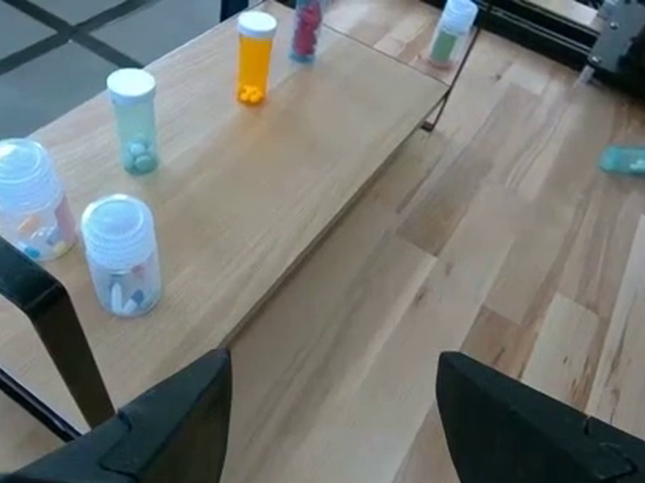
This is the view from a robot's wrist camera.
**Question:** If you widened the canvas to add room next to the white cap at (131, 81) on the side away from the orange bottle at (257, 24), which edge would you extend, right or left?
**Answer:** left

**Question:** One person says the white cap at (131, 81) is left of the orange bottle at (257, 24) in the camera view; another says right. Which word did the correct person use: left or right?
**Answer:** left

